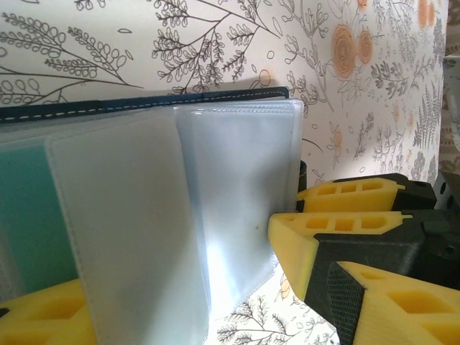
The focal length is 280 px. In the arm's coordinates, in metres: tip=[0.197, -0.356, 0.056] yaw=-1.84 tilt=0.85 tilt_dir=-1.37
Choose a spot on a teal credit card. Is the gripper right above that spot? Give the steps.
Teal credit card: pixel (21, 216)
Going straight down, the gripper lands at: (195, 256)
Gap right in the image ≈ -0.052 m
Gap up in the image ≈ 0.024 m
Image right, in the arm's axes = (cos(yaw), sin(yaw)) = (cos(-1.84), sin(-1.84)) = (-0.266, -0.964)
Image up, in the arm's axes = (-sin(yaw), cos(yaw)) = (0.964, -0.266)
Move = gap right · image right + gap up · image up = -0.052 · (-0.266, -0.964) + 0.024 · (0.964, -0.266) = (0.037, 0.044) m
New position = tip + move = (0.197, -0.356) + (0.037, 0.044) = (0.234, -0.312) m
Length of the move = √(0.037² + 0.044²) = 0.057 m
Lined up (within 0.02 m)? 0.057 ≥ 0.02, so no
